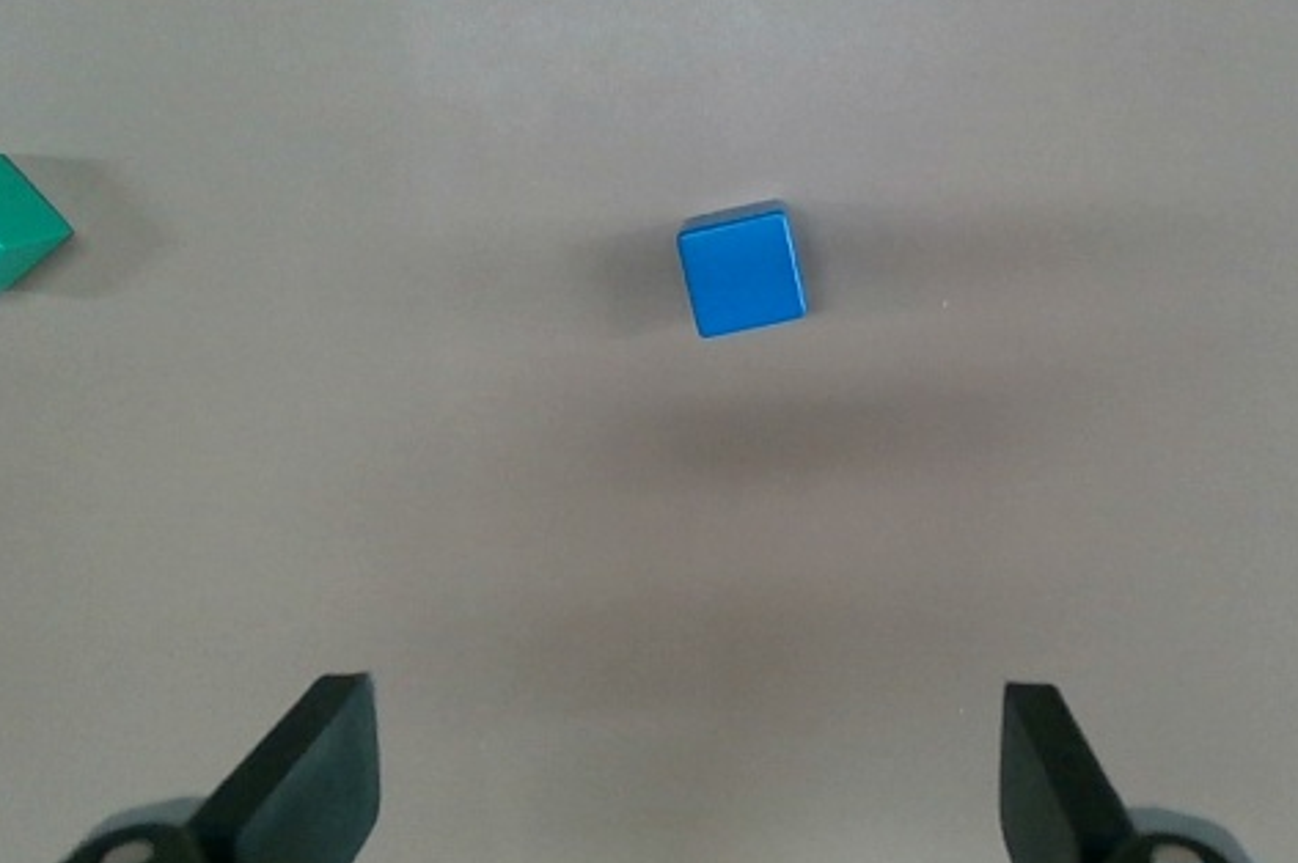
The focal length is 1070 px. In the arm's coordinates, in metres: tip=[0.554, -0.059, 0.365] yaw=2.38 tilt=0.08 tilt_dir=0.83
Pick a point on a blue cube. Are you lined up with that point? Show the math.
Blue cube: pixel (743, 267)
Spot straight below the gripper: (735, 308)
Error right in the image ≈ 0.003 m
Error up in the image ≈ 0.018 m
Image right, in the arm's axes = (cos(yaw), sin(yaw)) = (cos(2.38), sin(2.38)) = (-0.724, 0.690)
Image up, in the arm's axes = (-sin(yaw), cos(yaw)) = (-0.690, -0.724)
Move = error right × image right + error up × image up = 0.003 × (-0.724, 0.690) + 0.018 × (-0.690, -0.724) = (-0.015, -0.011) m
New position = tip + move = (0.554, -0.059) + (-0.015, -0.011) = (0.539, -0.070) m
Distance to move = √((-0.015)² + (-0.011)²) = 0.019 m
Lined up (within 0.02 m)? 0.019 < 0.02, so yes
